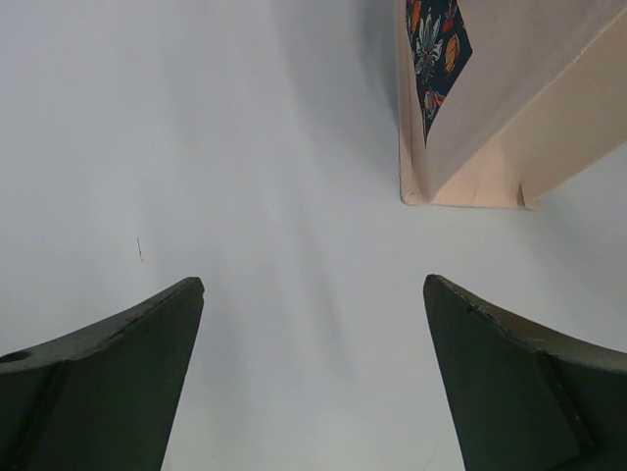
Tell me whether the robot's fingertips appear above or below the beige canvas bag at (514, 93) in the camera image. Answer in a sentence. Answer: In the camera image, the robot's fingertips are below the beige canvas bag at (514, 93).
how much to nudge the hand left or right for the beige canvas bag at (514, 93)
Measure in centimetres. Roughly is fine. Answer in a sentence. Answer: The lateral offset of the beige canvas bag at (514, 93) from the gripper fingertips is 13 centimetres right.
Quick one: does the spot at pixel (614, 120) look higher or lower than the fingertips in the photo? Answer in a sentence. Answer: In the photo, the spot at pixel (614, 120) appears higher than the fingertips.
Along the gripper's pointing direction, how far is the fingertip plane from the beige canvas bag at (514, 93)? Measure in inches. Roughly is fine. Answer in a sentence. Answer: Measured along the approach axis, the fingertips are short of the beige canvas bag at (514, 93) by 5 inches.
